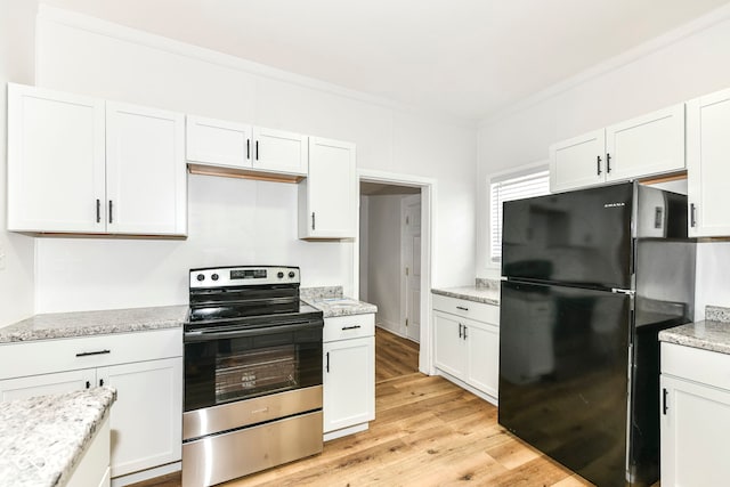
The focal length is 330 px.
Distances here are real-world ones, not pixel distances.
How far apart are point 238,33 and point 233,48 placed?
196mm

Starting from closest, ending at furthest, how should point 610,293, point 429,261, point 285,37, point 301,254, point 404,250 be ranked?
point 610,293 → point 285,37 → point 301,254 → point 429,261 → point 404,250

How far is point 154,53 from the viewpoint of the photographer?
2346mm

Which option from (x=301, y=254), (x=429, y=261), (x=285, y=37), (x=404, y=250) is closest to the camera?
(x=285, y=37)

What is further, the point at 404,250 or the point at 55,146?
the point at 404,250

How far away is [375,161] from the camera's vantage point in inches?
125

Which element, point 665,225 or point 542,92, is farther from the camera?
point 542,92

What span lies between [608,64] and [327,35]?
215 centimetres

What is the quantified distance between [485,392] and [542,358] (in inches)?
37.2

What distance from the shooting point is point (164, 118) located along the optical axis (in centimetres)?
207

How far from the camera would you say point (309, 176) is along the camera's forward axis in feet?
8.13

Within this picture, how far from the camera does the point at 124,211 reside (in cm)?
199

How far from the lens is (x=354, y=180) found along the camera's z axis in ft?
8.64

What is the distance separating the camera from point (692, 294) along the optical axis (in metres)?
2.06

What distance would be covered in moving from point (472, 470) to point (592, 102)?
2884mm

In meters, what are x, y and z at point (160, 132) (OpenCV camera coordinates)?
(-1.26, -0.68, 2.06)

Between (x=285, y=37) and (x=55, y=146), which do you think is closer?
(x=55, y=146)

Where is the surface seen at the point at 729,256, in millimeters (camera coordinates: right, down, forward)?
(2148, 74, 1971)

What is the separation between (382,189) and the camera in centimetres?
516

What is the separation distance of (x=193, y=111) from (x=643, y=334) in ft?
10.4

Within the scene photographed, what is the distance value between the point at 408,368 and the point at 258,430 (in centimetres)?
213

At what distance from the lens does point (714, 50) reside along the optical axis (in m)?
2.08

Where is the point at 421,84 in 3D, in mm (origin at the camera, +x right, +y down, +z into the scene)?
(498, -1399, 2949)
